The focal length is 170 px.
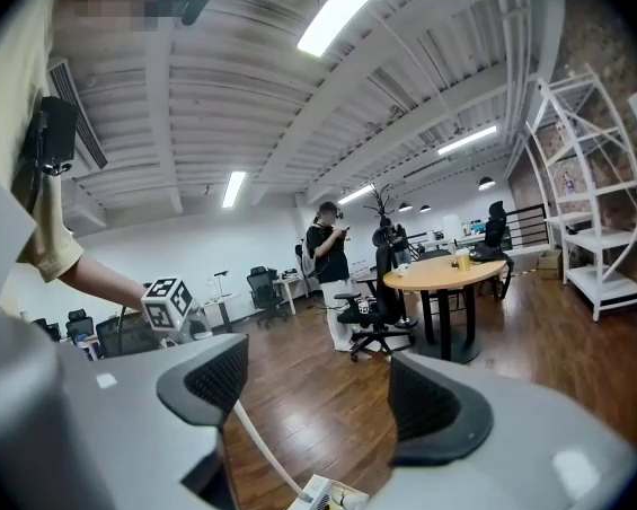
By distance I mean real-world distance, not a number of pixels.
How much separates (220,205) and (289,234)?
6.128ft

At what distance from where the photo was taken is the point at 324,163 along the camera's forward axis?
343.7cm

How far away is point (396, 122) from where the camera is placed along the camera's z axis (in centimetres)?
232.9

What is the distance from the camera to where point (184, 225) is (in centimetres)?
298.6

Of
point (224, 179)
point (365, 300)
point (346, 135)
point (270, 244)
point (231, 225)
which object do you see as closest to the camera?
point (365, 300)

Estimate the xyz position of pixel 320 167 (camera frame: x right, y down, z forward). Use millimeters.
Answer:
(57, -1983, 3614)

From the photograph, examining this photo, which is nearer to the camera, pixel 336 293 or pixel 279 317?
pixel 336 293

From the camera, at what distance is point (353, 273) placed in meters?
5.286

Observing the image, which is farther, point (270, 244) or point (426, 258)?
point (270, 244)

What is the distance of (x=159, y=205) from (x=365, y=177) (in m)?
5.211

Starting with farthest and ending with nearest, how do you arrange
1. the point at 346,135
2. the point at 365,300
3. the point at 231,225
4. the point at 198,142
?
the point at 231,225
the point at 346,135
the point at 198,142
the point at 365,300

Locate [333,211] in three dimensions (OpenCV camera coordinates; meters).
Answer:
(0.156, -0.460, 1.764)

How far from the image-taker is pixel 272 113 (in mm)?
1771

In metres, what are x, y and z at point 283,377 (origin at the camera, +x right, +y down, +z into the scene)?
(-0.329, 1.172, 1.398)

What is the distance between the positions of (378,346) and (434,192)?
456.2 centimetres

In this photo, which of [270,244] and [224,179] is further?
[270,244]

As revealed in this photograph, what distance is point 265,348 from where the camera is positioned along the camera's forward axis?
2.081m

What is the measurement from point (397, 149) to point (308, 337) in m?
4.205

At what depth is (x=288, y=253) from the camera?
14.466 feet

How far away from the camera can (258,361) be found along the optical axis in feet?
5.726

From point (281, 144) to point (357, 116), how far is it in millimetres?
1271

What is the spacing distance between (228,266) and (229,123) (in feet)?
9.036

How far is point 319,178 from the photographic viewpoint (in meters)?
4.124
